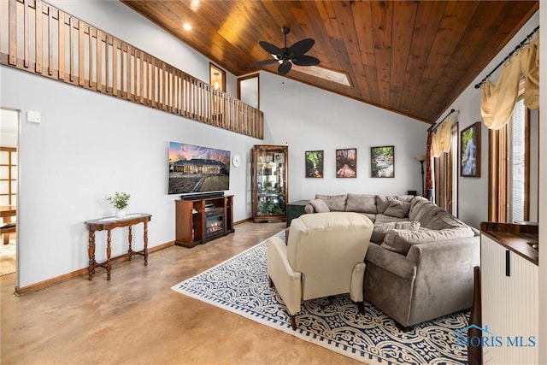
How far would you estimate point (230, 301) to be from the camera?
8.27 feet

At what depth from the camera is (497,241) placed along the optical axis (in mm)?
1270

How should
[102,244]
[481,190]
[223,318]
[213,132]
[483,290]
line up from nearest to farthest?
[483,290], [223,318], [481,190], [102,244], [213,132]

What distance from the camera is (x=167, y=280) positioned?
9.93 ft

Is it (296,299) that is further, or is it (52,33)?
(52,33)

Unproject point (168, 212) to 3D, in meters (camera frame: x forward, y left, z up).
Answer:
(4.51, 2.01, -0.58)

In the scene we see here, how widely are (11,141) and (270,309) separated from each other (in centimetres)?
712

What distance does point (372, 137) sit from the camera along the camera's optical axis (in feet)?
21.0

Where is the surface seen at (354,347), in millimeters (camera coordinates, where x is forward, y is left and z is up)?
(1829, -629, -1286)

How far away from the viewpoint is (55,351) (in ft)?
5.87

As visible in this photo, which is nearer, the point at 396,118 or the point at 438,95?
the point at 438,95

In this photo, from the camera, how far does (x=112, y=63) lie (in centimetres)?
366

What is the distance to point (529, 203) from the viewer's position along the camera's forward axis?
1944 millimetres

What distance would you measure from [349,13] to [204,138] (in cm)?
380

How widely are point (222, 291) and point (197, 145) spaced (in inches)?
130

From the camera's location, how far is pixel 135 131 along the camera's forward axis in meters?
3.88

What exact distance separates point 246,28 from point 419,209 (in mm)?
4640

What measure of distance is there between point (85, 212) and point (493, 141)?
511 cm

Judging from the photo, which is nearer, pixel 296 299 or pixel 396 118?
pixel 296 299

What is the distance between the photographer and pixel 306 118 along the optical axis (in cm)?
700

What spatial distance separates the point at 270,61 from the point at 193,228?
11.3ft

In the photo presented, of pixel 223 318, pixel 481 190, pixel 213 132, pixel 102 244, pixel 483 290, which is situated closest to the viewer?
pixel 483 290

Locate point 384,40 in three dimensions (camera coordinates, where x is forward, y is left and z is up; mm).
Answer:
(2738, -1291, 1655)
